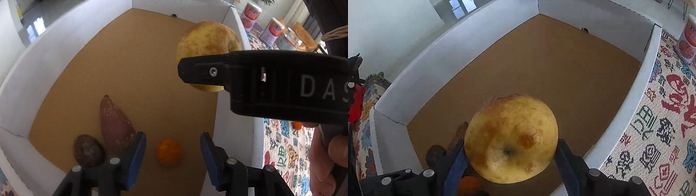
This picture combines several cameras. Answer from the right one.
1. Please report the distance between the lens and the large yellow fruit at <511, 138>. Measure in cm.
Around 9.7 centimetres.
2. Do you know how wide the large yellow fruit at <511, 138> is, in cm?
Around 6.9 centimetres.
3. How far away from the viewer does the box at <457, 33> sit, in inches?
Around 10.4 inches.
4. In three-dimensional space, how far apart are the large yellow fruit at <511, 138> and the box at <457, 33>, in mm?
Around 247 millimetres.
